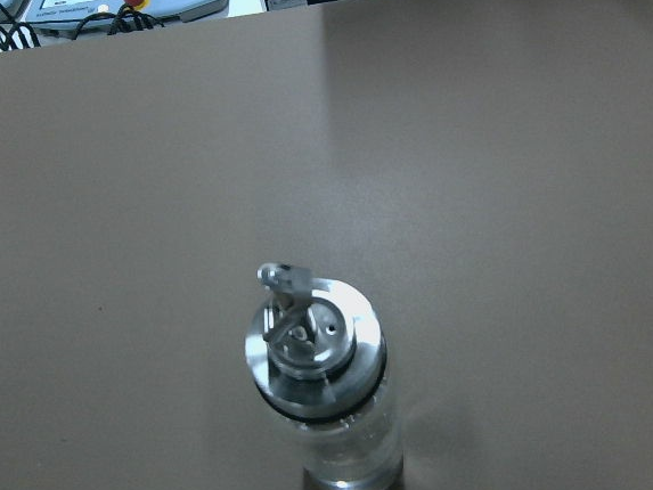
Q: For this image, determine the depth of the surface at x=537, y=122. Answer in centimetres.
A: The depth is 44.6 cm.
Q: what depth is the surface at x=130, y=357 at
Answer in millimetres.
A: 374 mm from the camera.
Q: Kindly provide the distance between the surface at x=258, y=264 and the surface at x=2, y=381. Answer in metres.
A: Roughly 0.197 m.
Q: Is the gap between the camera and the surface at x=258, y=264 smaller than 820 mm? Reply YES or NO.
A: YES
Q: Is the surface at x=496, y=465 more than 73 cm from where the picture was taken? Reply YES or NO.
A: NO
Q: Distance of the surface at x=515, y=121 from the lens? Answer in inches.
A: Somewhere near 17.7 in.
